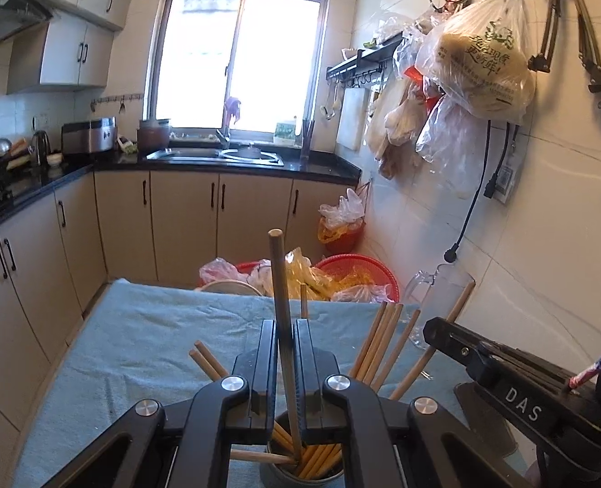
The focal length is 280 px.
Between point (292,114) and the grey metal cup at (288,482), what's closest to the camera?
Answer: the grey metal cup at (288,482)
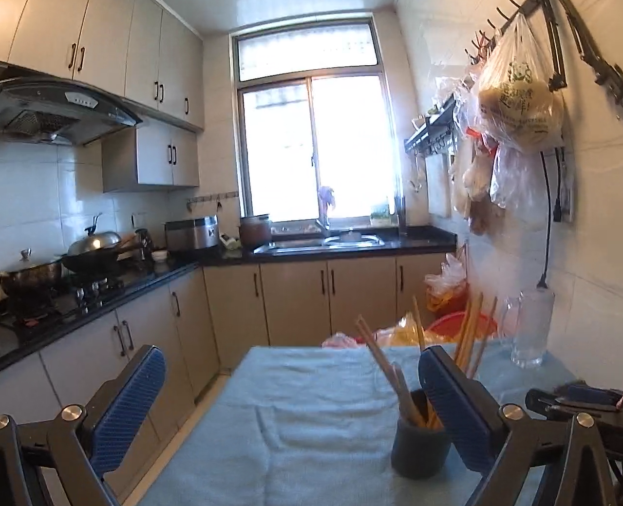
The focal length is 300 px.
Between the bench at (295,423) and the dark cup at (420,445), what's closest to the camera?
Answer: the dark cup
